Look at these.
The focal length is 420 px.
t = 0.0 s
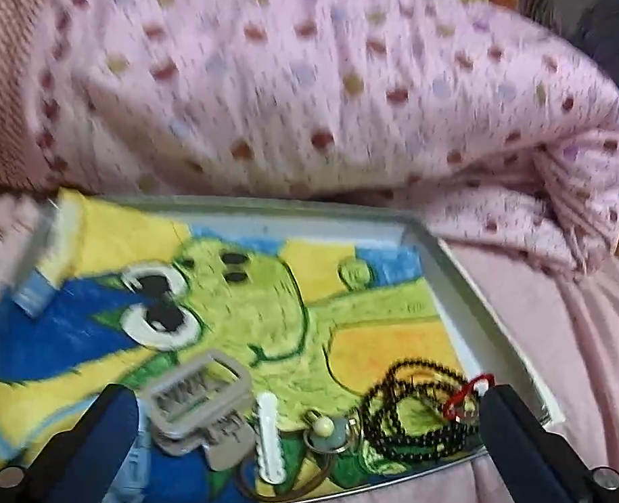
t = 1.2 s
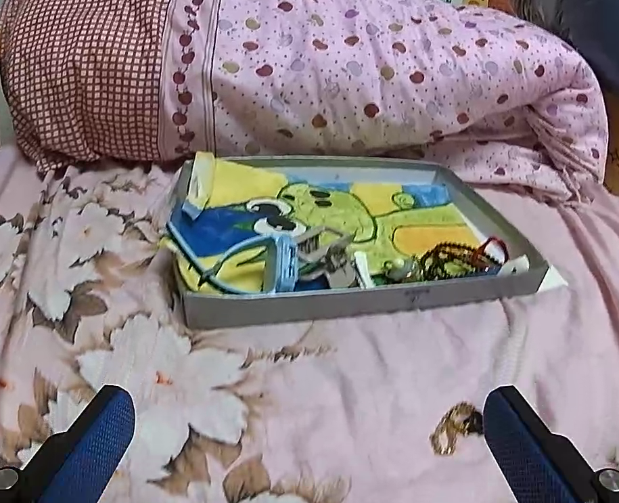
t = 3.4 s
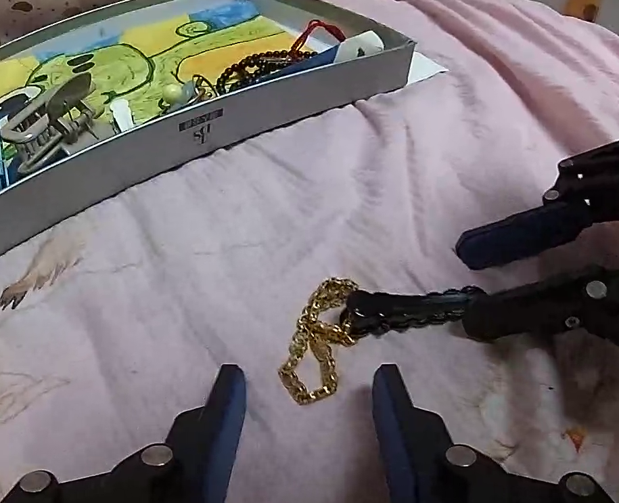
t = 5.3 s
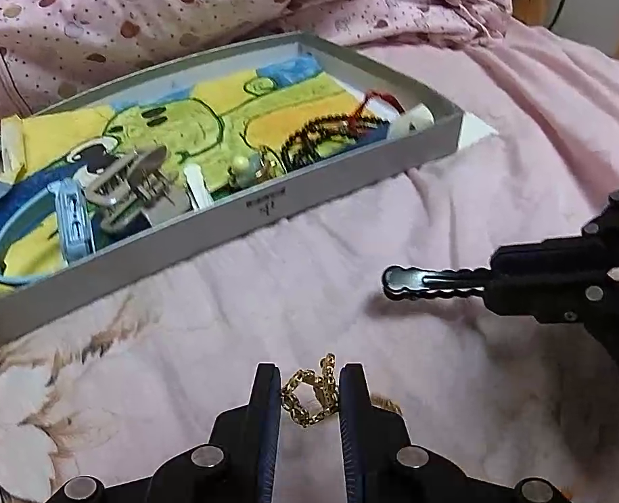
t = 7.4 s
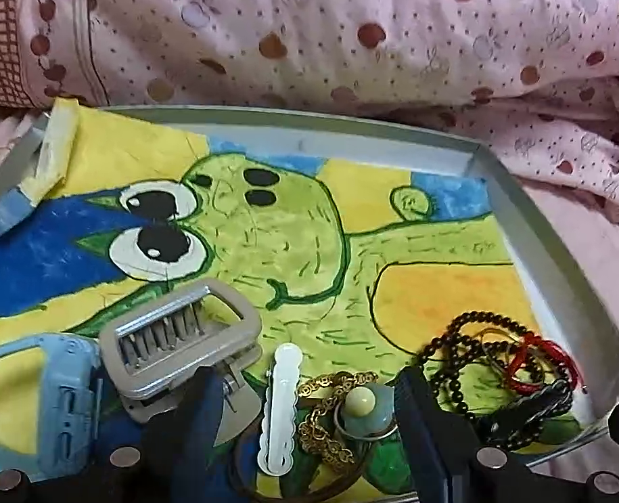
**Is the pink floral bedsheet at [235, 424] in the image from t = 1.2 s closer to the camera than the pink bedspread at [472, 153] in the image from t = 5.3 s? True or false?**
True

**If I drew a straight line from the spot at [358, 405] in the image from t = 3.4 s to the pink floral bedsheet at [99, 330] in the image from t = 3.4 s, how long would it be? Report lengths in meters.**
0.090 m

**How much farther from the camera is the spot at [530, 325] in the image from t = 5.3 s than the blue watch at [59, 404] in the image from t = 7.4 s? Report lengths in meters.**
0.077 m

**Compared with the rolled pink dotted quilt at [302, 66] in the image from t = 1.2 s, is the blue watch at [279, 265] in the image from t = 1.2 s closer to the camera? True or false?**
True

